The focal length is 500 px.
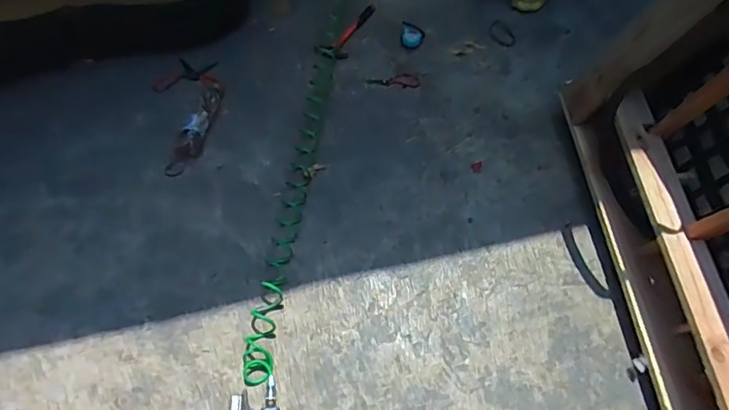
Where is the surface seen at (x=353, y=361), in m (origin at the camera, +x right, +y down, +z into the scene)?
(-0.025, 0.356, 1.135)

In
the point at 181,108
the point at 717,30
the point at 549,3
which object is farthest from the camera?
the point at 549,3

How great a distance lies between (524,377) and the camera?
3.730ft

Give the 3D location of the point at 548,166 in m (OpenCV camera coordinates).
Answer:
(0.499, -0.105, 1.358)

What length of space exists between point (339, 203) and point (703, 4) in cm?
89.2

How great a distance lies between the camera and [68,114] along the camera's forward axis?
57.55 inches

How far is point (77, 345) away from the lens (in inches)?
44.33

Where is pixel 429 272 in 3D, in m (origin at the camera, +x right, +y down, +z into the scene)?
(0.160, 0.167, 1.231)

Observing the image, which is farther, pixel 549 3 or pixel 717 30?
pixel 549 3

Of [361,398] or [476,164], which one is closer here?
[361,398]

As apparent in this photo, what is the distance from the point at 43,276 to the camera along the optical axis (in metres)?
1.193

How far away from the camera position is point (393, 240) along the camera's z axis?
127.0 centimetres

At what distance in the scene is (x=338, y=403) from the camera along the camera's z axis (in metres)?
1.099

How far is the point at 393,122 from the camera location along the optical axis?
4.803 ft

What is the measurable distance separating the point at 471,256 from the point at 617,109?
1.608ft

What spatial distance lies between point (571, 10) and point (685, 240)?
0.867m

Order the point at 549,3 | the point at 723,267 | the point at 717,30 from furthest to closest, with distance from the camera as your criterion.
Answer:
the point at 549,3 > the point at 723,267 > the point at 717,30

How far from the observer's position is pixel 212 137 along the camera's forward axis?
1.374m

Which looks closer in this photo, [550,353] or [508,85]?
[550,353]

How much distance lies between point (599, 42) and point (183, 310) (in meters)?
1.368

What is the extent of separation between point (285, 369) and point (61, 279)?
1.914 feet

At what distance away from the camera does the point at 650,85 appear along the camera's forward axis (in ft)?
3.949

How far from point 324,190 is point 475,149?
0.438m
